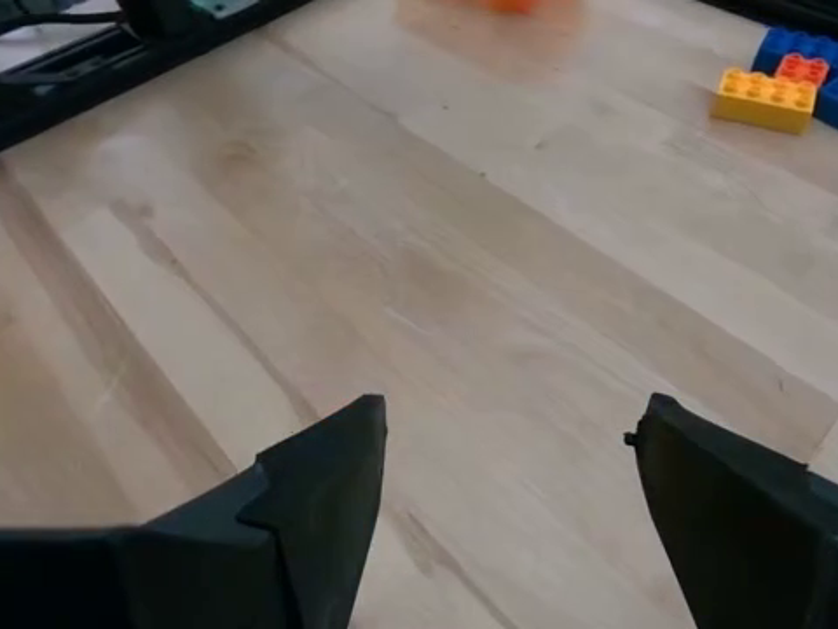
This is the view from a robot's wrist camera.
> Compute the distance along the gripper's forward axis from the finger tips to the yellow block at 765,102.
That'd be 32.4cm.
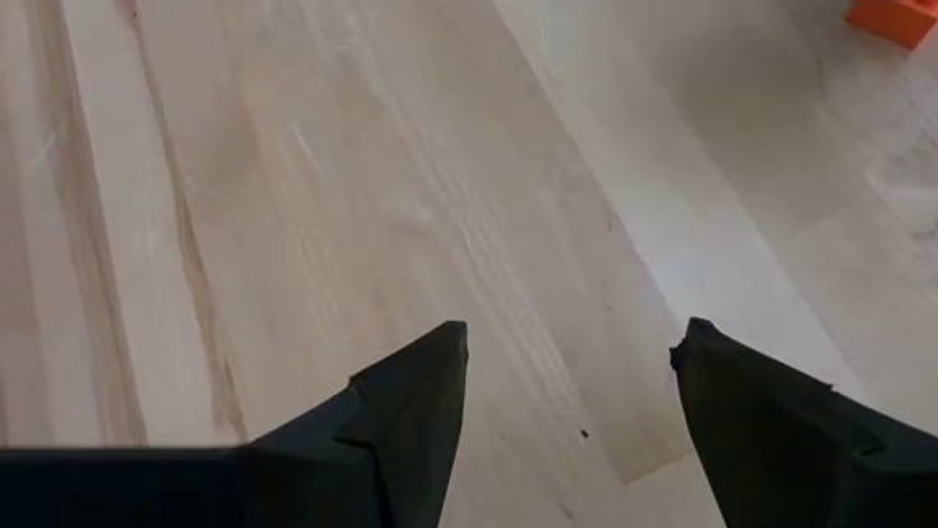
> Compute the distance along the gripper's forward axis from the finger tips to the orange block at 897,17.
That'd be 13.7cm.
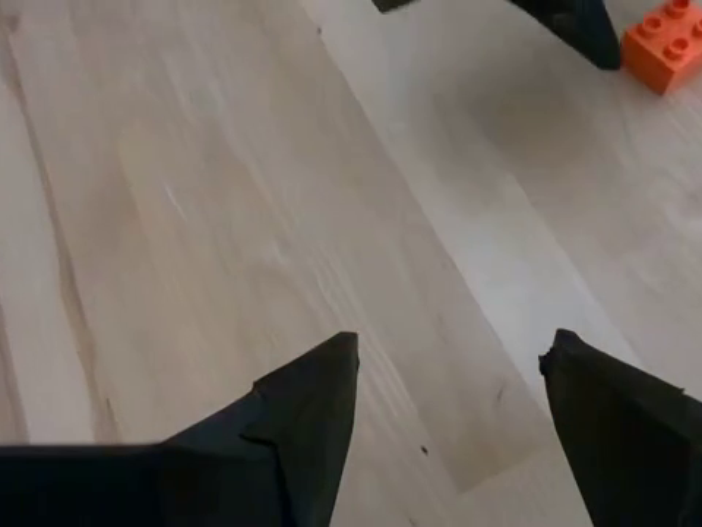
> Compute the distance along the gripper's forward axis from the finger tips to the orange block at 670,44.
That'd be 13.9cm.
